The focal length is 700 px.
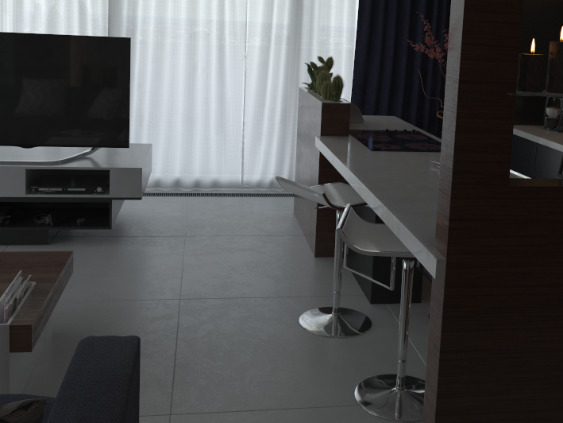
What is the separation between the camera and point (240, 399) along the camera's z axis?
280 cm

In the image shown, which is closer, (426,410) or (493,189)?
(493,189)

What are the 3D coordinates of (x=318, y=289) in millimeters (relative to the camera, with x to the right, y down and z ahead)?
(205, 419, 3900)

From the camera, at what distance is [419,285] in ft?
12.2

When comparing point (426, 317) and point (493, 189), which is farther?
point (426, 317)

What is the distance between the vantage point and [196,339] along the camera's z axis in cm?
329

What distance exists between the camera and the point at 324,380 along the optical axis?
2.95 metres

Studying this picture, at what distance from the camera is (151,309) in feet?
11.8

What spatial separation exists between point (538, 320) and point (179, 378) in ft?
4.81

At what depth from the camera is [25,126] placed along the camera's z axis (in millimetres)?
4438

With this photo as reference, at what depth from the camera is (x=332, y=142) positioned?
399 centimetres

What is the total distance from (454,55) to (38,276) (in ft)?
6.46

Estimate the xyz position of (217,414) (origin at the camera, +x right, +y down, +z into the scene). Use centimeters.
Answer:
(-23, 73, 270)

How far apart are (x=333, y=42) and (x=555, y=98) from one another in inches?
76.2

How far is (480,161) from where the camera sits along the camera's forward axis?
199cm

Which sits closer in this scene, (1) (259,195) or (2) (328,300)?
(2) (328,300)

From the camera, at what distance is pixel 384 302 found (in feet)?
12.2

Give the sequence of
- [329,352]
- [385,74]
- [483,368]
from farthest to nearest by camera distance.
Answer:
1. [385,74]
2. [329,352]
3. [483,368]

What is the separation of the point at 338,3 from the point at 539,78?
4009 mm

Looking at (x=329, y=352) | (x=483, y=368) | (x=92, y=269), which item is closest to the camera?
(x=483, y=368)

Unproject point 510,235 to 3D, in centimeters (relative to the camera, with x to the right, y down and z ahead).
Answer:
(68, 7, 207)

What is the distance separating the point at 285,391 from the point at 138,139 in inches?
136

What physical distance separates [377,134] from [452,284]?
2352mm
